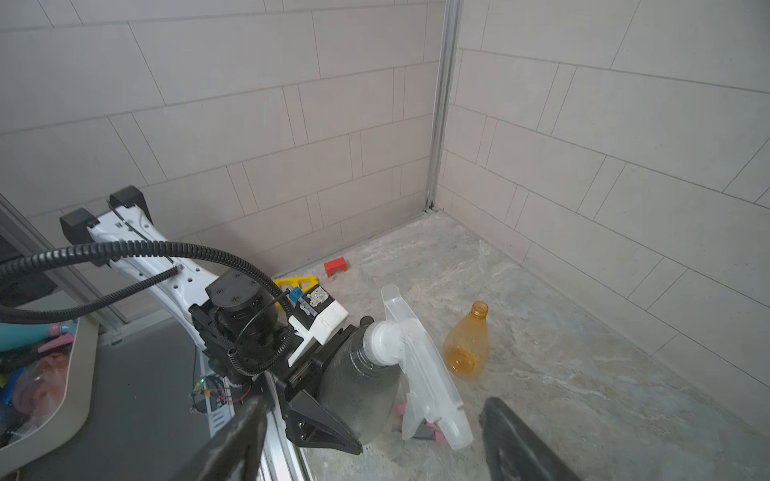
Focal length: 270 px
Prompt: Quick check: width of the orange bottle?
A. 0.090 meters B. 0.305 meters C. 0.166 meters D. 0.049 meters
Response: A

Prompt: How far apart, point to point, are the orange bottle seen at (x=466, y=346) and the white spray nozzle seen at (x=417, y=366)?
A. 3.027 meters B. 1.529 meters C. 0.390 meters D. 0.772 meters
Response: C

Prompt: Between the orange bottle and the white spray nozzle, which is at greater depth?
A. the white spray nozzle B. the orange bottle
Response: B

